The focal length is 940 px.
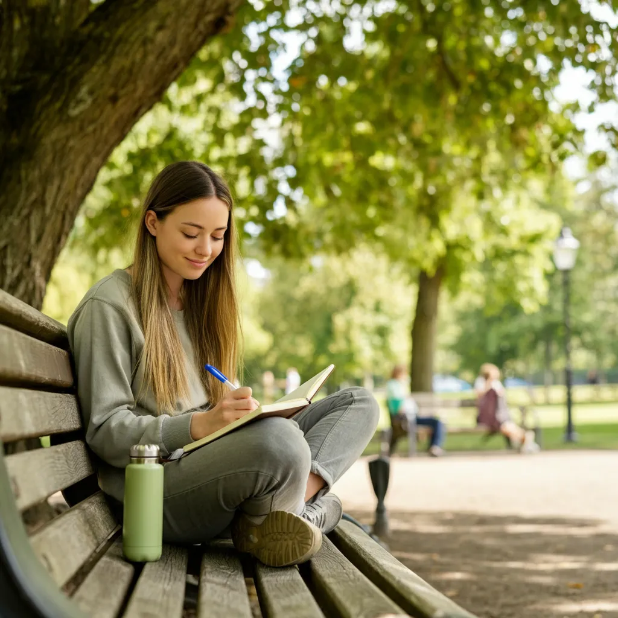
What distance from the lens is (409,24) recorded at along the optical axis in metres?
8.42

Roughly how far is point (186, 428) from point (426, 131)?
310 inches

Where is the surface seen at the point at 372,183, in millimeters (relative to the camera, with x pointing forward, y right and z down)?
(10086, 675, -1340)

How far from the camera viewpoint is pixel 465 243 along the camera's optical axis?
62.5 ft

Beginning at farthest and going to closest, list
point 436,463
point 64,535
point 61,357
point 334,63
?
1. point 436,463
2. point 334,63
3. point 61,357
4. point 64,535

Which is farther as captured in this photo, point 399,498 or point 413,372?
point 413,372

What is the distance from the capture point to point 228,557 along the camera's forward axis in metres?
2.79

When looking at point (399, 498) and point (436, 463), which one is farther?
point (436, 463)

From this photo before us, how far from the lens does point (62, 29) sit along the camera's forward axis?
194 inches

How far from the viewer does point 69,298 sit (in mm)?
18109

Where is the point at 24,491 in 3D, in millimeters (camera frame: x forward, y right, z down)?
(1924, -581, 372)

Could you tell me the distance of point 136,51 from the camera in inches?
182

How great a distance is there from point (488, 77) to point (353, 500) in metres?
4.28

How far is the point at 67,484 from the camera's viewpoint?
2443mm

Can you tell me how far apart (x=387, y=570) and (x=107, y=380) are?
973mm

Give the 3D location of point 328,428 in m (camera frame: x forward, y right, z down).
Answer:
(3.17, 0.07, 0.40)

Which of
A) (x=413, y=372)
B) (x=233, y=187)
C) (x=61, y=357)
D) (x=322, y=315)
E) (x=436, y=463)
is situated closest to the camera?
(x=61, y=357)

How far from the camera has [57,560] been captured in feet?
6.33

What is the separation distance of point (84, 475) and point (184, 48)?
8.91 ft

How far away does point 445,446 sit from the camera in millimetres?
18141

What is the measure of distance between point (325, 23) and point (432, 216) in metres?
2.92

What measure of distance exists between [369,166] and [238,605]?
26.9ft

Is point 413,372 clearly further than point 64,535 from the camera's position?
Yes
